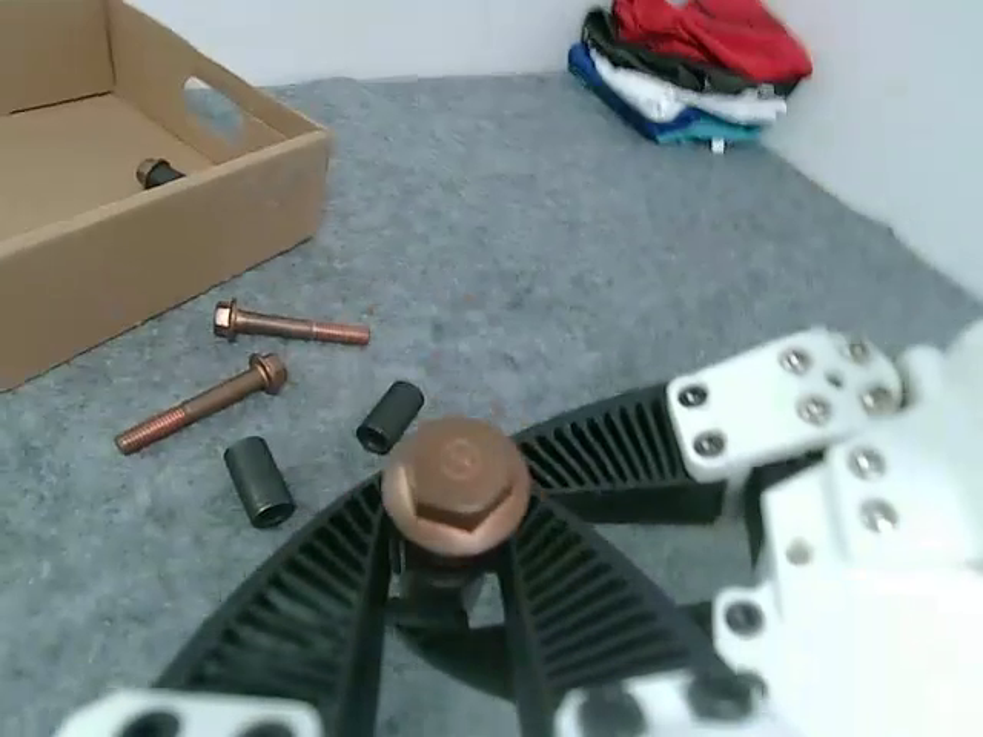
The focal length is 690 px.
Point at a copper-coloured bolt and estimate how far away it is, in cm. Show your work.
Position in the image: (455, 479)
Endpoints: (408, 438), (507, 537)
Size in pixels = √((507 - 408)² + (537 - 438)²) = 140 px
Physical size ≈ 2.1 cm
Distance from the camera = focal length × physical size / size in pixels = 690 × 2.1 / 140 = 10.3 cm
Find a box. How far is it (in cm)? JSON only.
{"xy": [100, 254], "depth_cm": 28.1}
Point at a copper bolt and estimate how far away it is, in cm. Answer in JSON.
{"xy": [268, 372], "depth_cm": 31.0}
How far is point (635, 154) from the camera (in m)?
0.61
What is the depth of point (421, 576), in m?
0.13
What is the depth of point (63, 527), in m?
0.26
